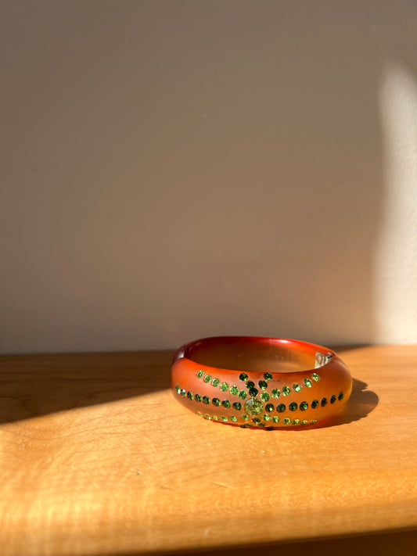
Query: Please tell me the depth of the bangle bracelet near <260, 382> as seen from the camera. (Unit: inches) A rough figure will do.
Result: Around 11 inches.
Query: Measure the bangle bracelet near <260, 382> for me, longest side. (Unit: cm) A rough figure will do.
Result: Around 7 centimeters.
